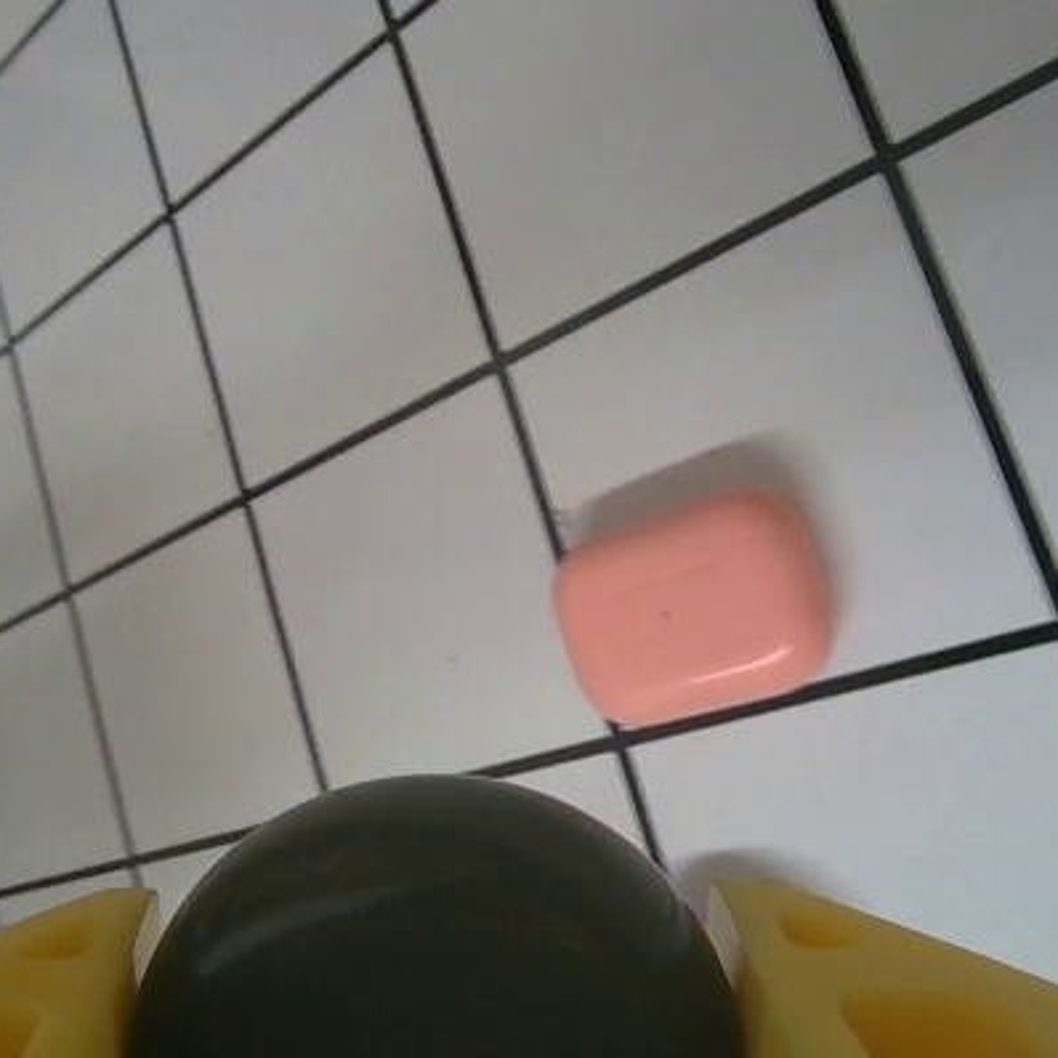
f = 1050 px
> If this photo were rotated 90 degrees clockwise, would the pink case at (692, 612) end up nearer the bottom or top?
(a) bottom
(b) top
a
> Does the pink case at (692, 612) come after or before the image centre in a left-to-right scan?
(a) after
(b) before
a
